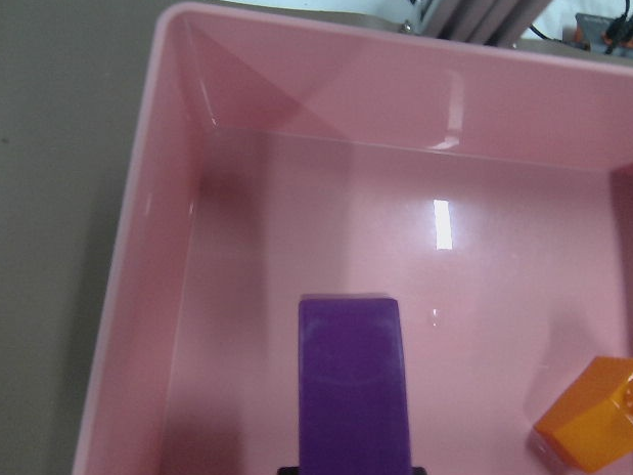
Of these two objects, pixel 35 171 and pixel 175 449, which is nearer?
pixel 175 449

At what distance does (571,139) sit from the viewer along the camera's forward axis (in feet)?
0.95

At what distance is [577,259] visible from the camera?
310mm

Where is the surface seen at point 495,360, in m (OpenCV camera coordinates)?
(0.109, 0.075, 0.290)

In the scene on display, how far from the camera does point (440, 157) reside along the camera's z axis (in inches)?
12.44

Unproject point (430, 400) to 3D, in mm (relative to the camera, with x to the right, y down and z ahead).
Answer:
(67, 96, 280)

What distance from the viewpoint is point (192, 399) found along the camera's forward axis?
26.6 cm

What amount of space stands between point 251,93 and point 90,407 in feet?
0.58

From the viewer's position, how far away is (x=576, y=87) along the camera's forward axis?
0.786ft

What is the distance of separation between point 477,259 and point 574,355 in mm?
84

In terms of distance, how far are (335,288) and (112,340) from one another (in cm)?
14.2

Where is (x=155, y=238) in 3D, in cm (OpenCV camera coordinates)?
(-7.3, 0.0, 21.7)

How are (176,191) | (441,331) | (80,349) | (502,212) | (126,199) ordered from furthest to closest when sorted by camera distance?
(502,212), (441,331), (80,349), (176,191), (126,199)

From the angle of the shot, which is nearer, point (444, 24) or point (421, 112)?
point (421, 112)

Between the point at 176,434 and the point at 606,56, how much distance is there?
0.39m

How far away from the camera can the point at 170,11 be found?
205 mm

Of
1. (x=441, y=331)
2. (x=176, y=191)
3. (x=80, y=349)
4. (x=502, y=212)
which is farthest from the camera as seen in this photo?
(x=502, y=212)

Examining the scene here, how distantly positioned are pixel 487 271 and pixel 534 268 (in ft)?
0.10

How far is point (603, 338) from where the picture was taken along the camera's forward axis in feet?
0.99

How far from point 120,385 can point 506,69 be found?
0.22 m

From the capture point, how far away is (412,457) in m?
0.27

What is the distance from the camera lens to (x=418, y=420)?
277 mm

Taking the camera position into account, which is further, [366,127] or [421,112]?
[366,127]
